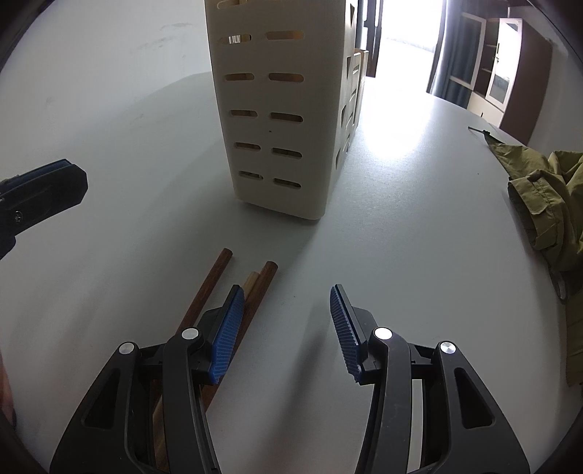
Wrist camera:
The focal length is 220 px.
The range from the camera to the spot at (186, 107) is 0.379 metres.
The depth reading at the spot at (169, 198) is 0.194 metres.
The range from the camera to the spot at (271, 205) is 0.173 metres.
